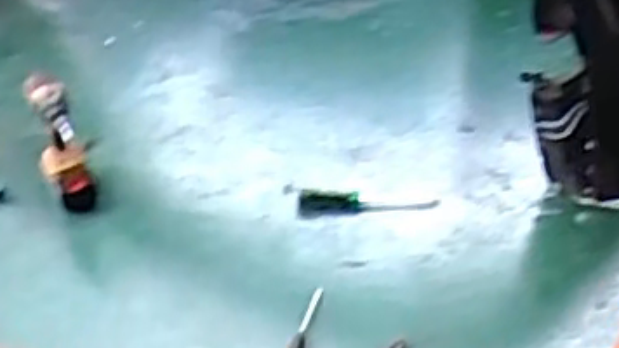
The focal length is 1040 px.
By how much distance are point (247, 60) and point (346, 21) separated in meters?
0.244

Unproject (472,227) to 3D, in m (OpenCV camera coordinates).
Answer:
(0.297, 0.096, 1.917)

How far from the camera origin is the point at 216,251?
194.4cm

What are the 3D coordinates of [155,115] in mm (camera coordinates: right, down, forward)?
(-327, -124, 2210)

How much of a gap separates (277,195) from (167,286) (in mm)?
276

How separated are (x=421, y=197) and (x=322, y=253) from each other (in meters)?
0.250

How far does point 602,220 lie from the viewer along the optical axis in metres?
1.877

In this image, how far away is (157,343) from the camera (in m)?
1.794

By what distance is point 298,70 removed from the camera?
2.254 m

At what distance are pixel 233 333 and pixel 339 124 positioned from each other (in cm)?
58.5

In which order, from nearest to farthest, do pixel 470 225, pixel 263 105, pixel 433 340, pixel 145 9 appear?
pixel 433 340
pixel 470 225
pixel 263 105
pixel 145 9

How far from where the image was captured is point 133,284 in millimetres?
1857

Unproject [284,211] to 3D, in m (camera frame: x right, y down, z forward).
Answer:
(-0.048, 0.069, 1.962)

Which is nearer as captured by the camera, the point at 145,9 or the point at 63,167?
the point at 63,167

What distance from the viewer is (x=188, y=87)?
2263mm

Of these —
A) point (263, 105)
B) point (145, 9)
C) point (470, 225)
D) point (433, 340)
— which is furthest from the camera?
point (145, 9)

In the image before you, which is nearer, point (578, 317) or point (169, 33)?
point (578, 317)

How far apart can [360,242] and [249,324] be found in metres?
0.253

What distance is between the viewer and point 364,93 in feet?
7.259

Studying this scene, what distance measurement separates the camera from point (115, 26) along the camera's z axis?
7.895 feet

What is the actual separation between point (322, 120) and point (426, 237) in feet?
1.362

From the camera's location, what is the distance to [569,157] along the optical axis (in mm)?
1780

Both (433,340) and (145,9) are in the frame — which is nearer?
(433,340)
